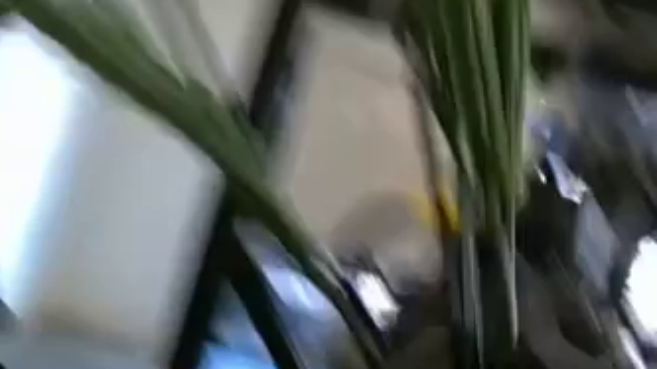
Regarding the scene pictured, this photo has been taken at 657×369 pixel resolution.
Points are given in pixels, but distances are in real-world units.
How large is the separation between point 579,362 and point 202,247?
1.720 ft

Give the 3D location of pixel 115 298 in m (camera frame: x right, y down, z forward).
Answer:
(-1.105, 0.615, 3.567)

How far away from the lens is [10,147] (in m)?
3.305

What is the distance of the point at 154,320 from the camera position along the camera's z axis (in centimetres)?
355.6

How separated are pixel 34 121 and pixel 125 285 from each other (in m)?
0.911

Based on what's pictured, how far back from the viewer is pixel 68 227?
3.545 meters

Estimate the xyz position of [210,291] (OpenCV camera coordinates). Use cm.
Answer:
(-10.2, 9.6, 58.8)

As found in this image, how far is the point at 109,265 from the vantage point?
11.660ft

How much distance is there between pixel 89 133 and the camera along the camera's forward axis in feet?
11.493

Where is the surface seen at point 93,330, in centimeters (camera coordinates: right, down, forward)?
(-122.5, 78.5, 358.0)

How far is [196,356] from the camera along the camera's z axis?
0.590 m

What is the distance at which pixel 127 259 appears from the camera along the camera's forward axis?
354.7 centimetres

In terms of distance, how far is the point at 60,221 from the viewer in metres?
3.533

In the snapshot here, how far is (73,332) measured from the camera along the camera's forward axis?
3586 mm
